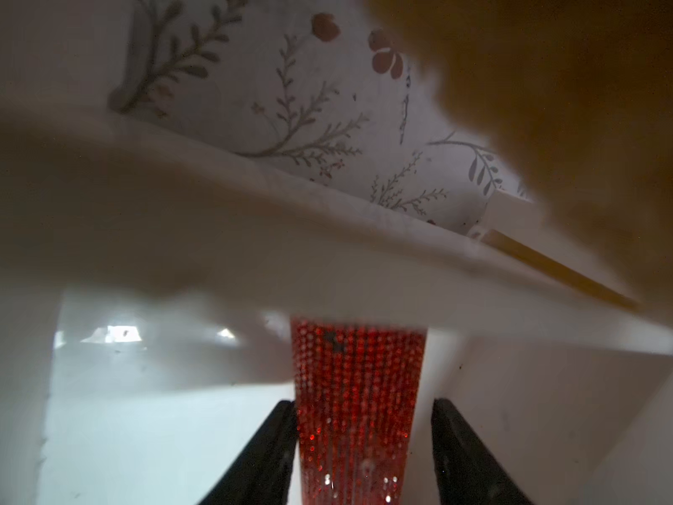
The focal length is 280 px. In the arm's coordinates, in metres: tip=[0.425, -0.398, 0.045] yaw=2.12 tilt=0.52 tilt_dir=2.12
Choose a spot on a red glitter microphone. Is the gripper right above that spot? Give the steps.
Red glitter microphone: pixel (357, 394)
Going straight down, the gripper lands at: (329, 338)
Offset right in the picture ≈ -0.008 m, after correcting for the viewing angle (in raw pixels, the point is right of the landing spot)
Offset up in the picture ≈ 0.023 m, after correcting for the viewing angle (in raw pixels, the point is below the landing spot)
Picture right, in the arm's axes = (cos(yaw), sin(yaw)) = (cos(2.12), sin(2.12)) = (-0.522, 0.853)
Picture up, in the arm's axes = (-sin(yaw), cos(yaw)) = (-0.853, -0.522)
Move = offset right × picture right + offset up × picture up = -0.008 × (-0.522, 0.853) + 0.023 × (-0.853, -0.522) = (-0.015, -0.019) m
Goal = tip + move = (0.425, -0.398) + (-0.015, -0.019) = (0.410, -0.417) m
Distance to move = √((-0.015)² + (-0.019)²) = 0.024 m
Lined up (within 0.02 m)? 0.024 ≥ 0.02, so no
